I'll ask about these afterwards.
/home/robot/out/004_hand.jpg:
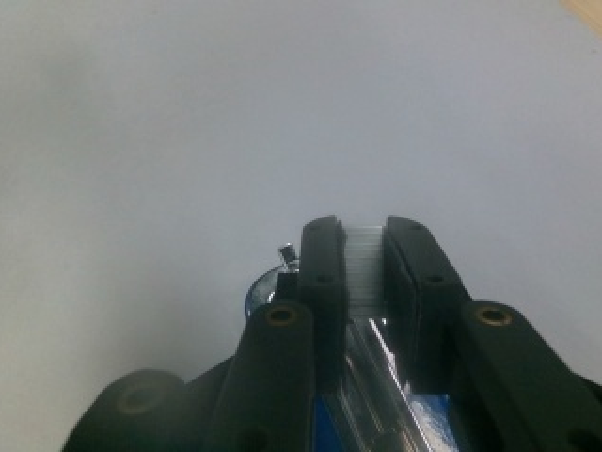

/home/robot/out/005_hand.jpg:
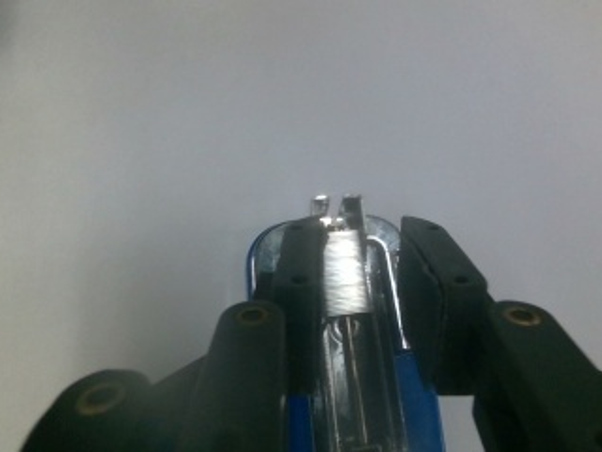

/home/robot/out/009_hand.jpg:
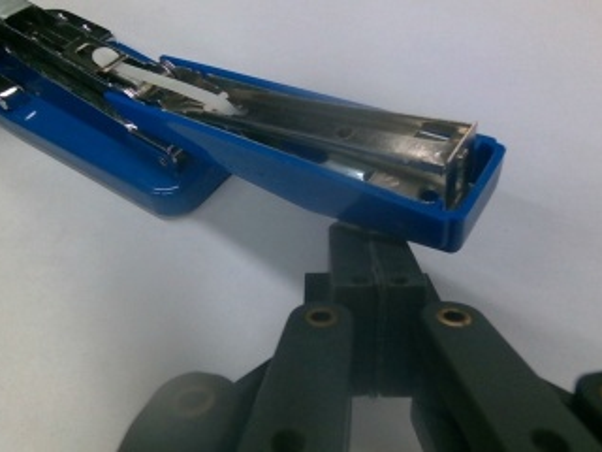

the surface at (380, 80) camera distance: 17.2 centimetres
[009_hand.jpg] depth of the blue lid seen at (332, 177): 7.8 centimetres
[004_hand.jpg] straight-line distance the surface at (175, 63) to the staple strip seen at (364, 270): 20.4 centimetres
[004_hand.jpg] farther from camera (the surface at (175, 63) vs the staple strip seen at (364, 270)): the surface at (175, 63)
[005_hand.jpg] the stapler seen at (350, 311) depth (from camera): 9.7 centimetres
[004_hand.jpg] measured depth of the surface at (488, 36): 22.9 centimetres
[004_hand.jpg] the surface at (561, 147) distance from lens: 19.1 centimetres
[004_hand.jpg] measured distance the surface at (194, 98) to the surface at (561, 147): 19.3 centimetres
